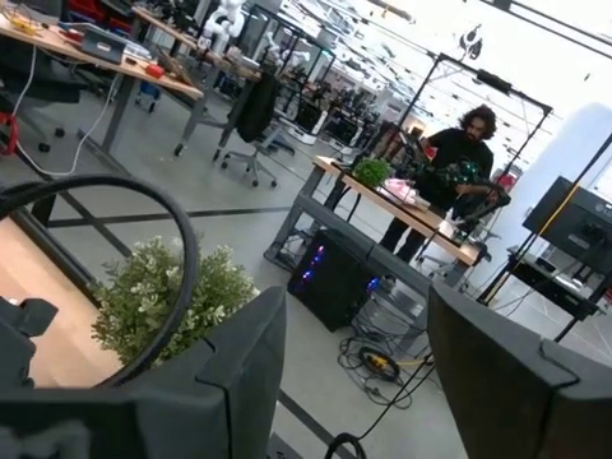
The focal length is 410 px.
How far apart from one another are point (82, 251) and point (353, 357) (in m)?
1.576

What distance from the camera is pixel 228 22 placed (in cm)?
342.5

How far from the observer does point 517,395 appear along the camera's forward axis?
2.55 inches

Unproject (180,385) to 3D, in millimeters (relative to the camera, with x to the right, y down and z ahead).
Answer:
(-18, 22, 58)

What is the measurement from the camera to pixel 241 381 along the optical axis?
0.214 feet

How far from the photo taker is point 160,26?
355.0 cm

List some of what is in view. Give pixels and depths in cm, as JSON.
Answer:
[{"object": "bench", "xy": [426, 213], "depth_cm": 275.5}]

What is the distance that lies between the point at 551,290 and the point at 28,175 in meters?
3.058

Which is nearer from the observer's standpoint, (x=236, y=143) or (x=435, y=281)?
(x=435, y=281)

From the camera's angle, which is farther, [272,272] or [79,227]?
[272,272]

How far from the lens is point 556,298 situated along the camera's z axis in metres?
2.399

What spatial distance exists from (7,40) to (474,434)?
9.557 feet

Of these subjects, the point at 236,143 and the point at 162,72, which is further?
the point at 236,143

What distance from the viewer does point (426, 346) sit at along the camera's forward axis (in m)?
2.727

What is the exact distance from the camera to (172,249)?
0.460 metres

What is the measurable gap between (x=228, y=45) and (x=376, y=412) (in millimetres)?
3079

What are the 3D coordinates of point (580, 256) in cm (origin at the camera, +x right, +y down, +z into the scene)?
(155.0, 15.5, 226.9)

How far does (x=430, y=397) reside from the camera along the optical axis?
241.6 cm
